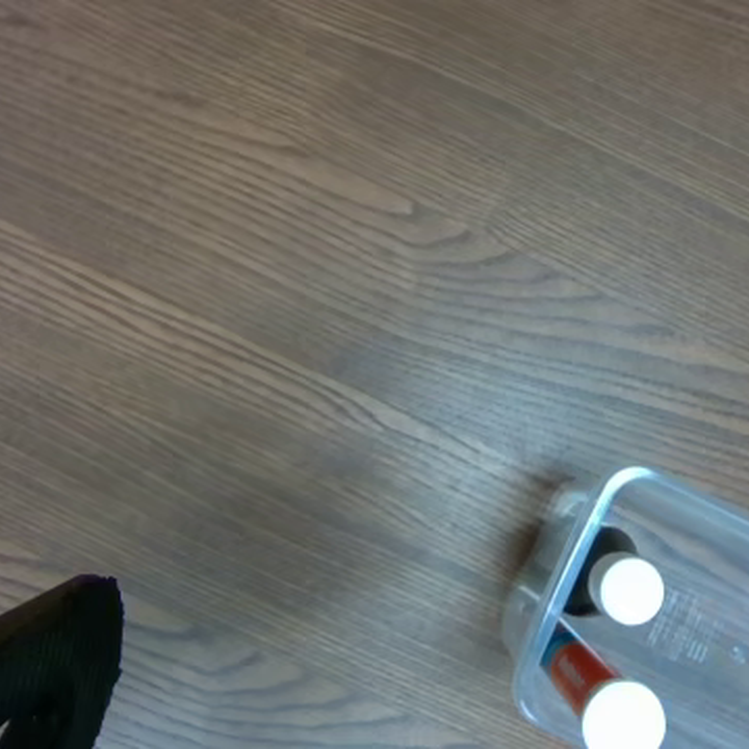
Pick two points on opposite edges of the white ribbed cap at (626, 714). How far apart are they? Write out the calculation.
Physical size ≈ 3.3 cm
Opposite edges: (583, 714), (664, 714)
Size in the image = 664 − 583 = 81 px
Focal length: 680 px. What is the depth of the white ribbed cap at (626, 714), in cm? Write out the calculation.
Distance from the camera = focal length × physical size / size in the image = 680 × 3.3 / 81 = 27.7 cm
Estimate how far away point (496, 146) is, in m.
0.438
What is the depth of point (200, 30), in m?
0.422
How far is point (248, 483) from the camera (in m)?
0.397
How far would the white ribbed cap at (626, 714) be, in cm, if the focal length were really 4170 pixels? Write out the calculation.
Distance from the camera = focal length × physical size / size in the image = 4170 × 3.3 / 81 = 169.9 cm
